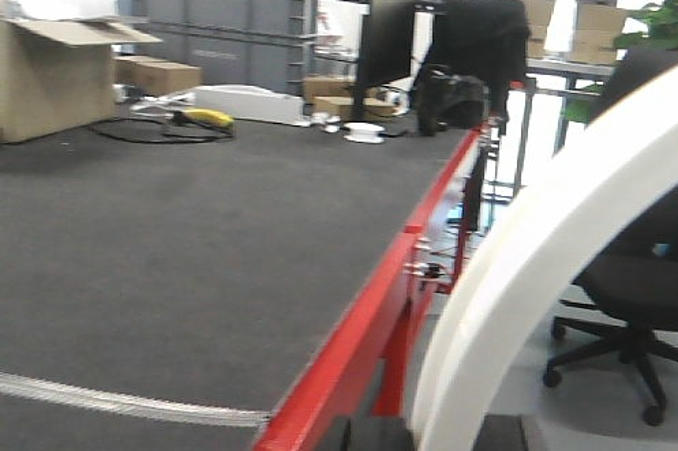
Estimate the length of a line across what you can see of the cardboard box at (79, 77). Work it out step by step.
Actual size ≈ 24.1 cm
Edge pixels: (79, 21), (79, 124)
Apparent size = 124 - 21 = 103 px
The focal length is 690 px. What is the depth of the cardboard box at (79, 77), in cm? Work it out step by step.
Distance = focal length · actual size / apparent size = 690 · 24.1 / 103 = 161.4 cm
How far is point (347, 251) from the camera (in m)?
1.046
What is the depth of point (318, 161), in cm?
159.0
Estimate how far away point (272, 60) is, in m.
2.343
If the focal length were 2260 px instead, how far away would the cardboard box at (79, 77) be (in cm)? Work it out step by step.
Distance = focal length · actual size / apparent size = 2260 · 24.1 / 103 = 528.8 cm
